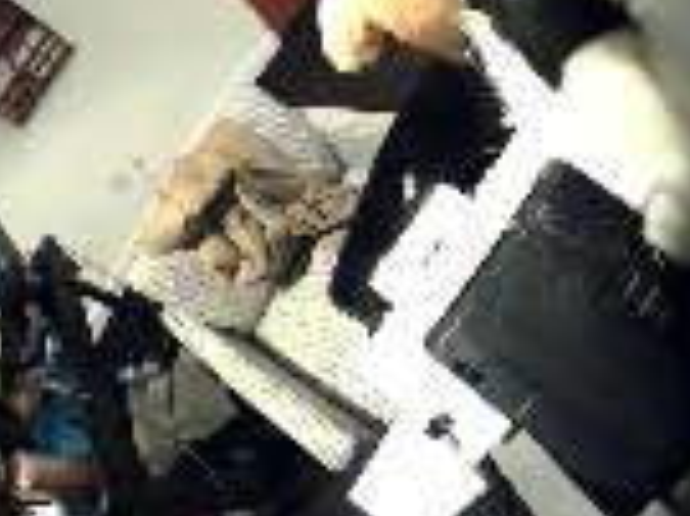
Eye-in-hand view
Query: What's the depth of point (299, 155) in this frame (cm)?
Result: 105.2
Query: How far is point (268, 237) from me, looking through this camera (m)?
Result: 0.928
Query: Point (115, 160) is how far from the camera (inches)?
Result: 77.9
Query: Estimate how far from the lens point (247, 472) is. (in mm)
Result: 1036
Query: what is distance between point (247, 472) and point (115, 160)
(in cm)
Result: 187.9
